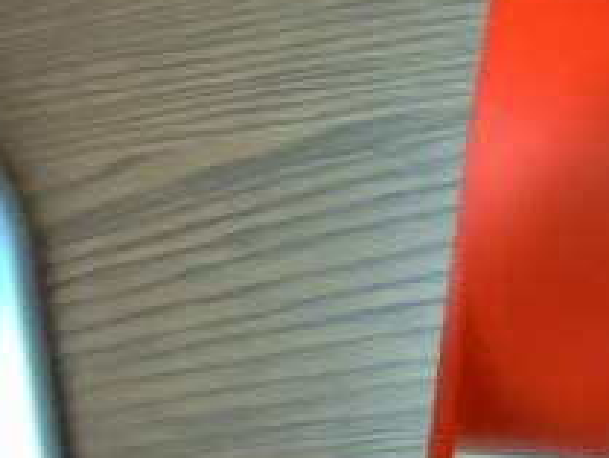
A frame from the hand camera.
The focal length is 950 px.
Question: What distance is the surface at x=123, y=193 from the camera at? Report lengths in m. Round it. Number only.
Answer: 0.37

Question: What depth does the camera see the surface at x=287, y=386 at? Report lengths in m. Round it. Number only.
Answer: 0.34

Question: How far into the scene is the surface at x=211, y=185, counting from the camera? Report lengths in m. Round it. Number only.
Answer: 0.36

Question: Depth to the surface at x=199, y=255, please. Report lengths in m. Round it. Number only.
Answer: 0.36

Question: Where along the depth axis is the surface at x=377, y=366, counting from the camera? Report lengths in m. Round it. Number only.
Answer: 0.33

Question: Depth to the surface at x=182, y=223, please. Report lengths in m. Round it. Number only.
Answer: 0.36

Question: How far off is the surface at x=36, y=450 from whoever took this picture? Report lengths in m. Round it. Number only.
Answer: 0.36

